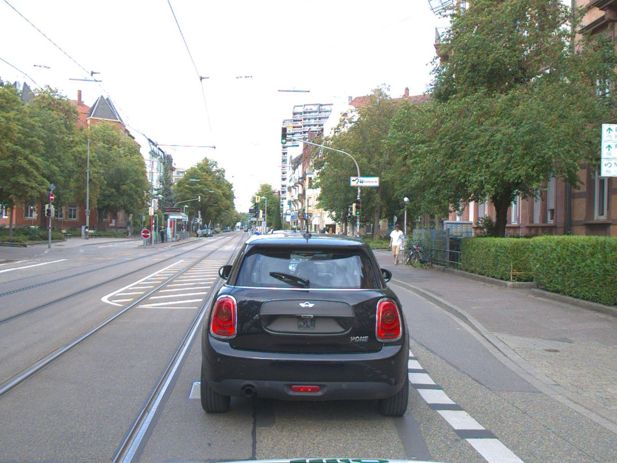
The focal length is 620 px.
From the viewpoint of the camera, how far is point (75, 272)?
2049 cm

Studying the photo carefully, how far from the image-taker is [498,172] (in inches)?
671

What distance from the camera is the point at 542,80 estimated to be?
1684 centimetres

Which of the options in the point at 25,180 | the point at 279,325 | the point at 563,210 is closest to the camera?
the point at 279,325

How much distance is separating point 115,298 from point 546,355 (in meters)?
9.04

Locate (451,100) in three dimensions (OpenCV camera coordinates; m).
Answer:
(4.74, -4.14, 20.58)

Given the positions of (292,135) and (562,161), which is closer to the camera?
(562,161)

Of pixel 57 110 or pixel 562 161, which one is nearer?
pixel 562 161

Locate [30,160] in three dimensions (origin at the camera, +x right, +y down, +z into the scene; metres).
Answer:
(-22.85, -5.53, 51.02)

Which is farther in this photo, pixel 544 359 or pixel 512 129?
pixel 512 129

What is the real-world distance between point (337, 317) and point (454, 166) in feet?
45.6

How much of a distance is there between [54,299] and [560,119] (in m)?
13.4

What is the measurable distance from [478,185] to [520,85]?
180 inches

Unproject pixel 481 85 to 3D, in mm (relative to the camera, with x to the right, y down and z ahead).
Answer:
(5336, -4286, 19167)

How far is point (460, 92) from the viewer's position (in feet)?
64.0

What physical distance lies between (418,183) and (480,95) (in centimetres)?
329

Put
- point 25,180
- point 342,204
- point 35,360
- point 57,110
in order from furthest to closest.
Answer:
1. point 57,110
2. point 342,204
3. point 25,180
4. point 35,360

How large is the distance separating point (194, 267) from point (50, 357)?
700 inches

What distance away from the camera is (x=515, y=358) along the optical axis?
781 centimetres

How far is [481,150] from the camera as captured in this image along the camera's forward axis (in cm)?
1702

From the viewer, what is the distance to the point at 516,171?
16.5 meters

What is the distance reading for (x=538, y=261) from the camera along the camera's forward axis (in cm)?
1386

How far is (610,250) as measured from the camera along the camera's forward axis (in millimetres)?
10790
